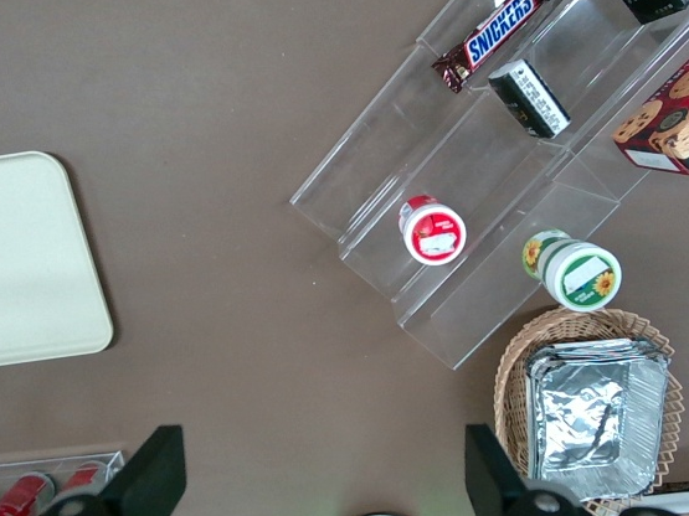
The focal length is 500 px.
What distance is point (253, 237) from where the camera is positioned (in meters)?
0.610

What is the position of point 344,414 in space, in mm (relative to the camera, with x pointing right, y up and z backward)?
(0, -217, -679)

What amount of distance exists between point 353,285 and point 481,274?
16.0cm

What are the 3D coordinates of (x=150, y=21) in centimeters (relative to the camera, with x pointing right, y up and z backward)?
(-20.8, 25.5, -54.1)

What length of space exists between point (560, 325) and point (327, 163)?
0.361 metres

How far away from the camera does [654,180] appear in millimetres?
594

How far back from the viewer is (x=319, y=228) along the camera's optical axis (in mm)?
609

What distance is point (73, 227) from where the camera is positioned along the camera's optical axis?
0.602 meters

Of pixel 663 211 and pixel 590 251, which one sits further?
pixel 663 211

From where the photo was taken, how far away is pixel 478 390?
0.674 metres

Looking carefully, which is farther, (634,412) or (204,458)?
(204,458)

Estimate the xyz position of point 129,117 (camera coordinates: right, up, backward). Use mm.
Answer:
(-243, 160, -570)

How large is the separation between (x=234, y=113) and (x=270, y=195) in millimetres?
101

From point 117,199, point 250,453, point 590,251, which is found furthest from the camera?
point 250,453

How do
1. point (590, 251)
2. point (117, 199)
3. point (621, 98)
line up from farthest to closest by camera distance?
1. point (117, 199)
2. point (621, 98)
3. point (590, 251)

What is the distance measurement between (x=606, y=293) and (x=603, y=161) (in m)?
0.233

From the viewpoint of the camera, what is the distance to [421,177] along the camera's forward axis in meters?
0.585

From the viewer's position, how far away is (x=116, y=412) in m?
0.677

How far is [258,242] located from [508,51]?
354 mm

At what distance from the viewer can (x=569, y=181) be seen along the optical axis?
1.776ft

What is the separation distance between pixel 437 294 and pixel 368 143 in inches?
7.91

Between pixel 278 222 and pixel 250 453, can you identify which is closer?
pixel 278 222

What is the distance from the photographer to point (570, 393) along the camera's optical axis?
59.7cm
